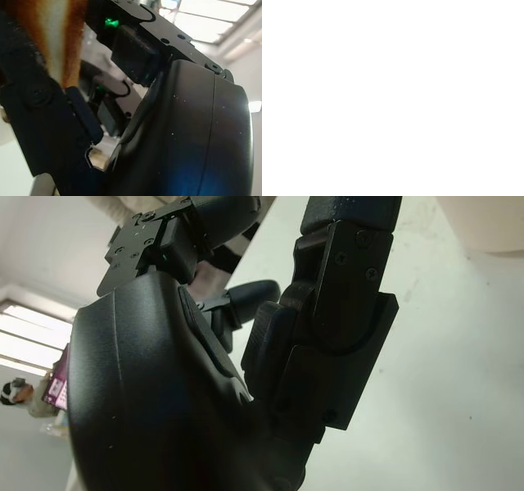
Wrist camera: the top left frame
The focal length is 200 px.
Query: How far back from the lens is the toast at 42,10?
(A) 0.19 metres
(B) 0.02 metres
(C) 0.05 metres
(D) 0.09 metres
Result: (D)
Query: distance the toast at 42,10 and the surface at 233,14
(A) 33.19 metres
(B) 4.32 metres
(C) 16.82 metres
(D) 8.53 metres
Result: (B)
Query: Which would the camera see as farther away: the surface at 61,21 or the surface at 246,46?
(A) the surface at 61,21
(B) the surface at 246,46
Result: (B)
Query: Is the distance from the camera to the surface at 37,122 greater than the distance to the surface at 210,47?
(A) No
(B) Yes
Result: (A)
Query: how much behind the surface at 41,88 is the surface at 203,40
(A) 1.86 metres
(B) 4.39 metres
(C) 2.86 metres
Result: (B)
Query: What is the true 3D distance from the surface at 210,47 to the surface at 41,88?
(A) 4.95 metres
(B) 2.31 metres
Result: (A)
